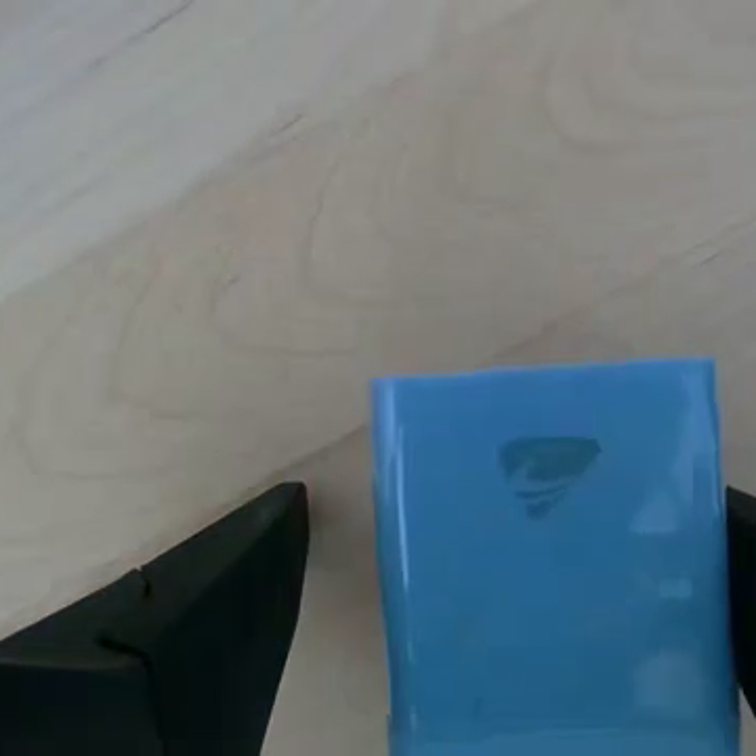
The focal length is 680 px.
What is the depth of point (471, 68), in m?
0.11
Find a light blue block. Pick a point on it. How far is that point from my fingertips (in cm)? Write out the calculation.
Where the fingertips would meet: at (492, 504), depth ≈ 11.0 cm
Light blue block: at (553, 521), depth ≈ 8.3 cm
Forward = object depth - fingertip depth = 8.3 - 11.0 = -2.7 cm
Right of the fingertips ≈ 0.5 cm
Down from the fingertips ≈ -0.2 cm
Straight-line distance = √(forward² + right² + down²) = √((-2.7)² + 0.5² + (-0.2)²) = 2.8 cm
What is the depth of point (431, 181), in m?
0.11
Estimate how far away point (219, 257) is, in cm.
10.8
